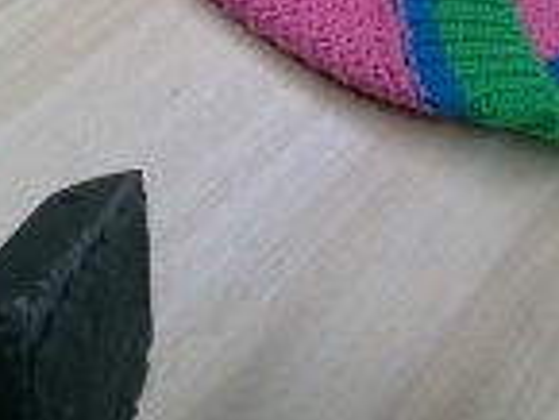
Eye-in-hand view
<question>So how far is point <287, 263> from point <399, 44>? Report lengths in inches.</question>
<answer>1.8 inches</answer>
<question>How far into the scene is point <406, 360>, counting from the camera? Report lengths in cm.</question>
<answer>13.3 centimeters</answer>
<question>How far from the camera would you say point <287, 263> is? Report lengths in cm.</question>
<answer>14.0 centimeters</answer>
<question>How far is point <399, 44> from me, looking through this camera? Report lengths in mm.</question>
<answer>152 millimeters</answer>
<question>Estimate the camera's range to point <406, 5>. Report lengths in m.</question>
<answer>0.157 meters</answer>
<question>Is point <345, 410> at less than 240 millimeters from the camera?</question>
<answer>yep</answer>
